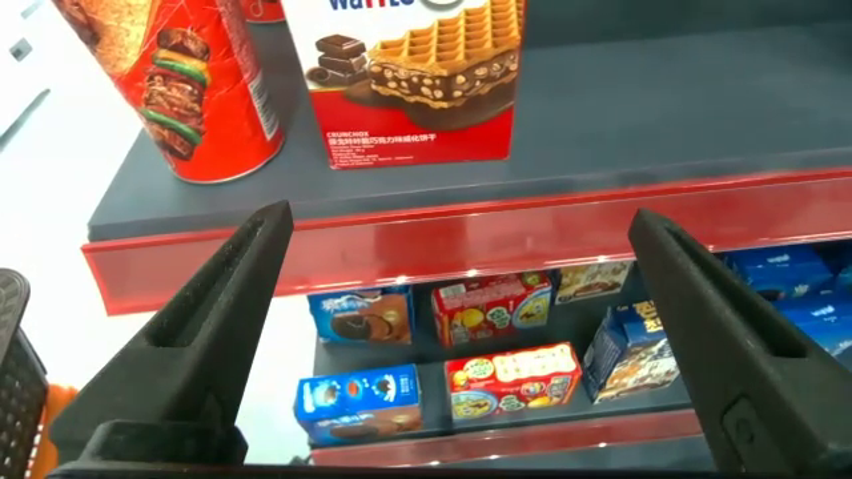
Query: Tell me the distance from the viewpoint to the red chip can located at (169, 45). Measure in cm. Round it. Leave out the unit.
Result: 18
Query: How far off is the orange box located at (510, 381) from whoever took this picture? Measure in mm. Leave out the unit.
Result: 464
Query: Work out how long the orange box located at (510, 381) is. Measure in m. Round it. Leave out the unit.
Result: 0.14
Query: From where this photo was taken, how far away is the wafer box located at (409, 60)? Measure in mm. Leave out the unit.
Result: 180
